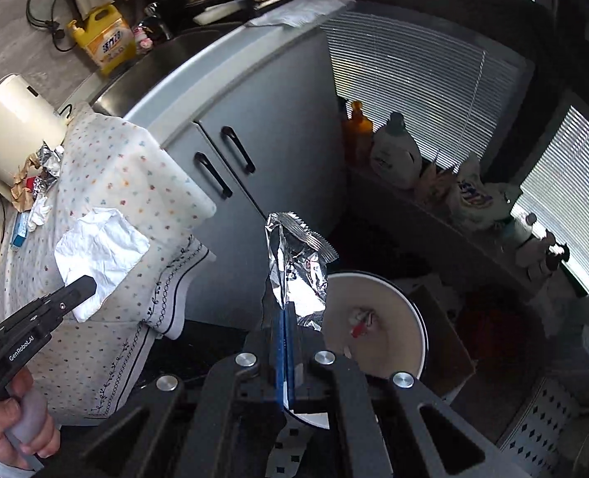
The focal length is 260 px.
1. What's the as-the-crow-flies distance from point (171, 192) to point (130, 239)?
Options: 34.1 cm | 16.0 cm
16.0 cm
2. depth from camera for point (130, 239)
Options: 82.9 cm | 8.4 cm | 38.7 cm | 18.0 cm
18.0 cm
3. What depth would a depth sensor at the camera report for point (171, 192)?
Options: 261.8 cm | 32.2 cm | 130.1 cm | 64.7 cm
32.2 cm
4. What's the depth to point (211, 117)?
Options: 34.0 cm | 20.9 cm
34.0 cm
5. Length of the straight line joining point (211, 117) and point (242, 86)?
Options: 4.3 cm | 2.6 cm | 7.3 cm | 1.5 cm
7.3 cm
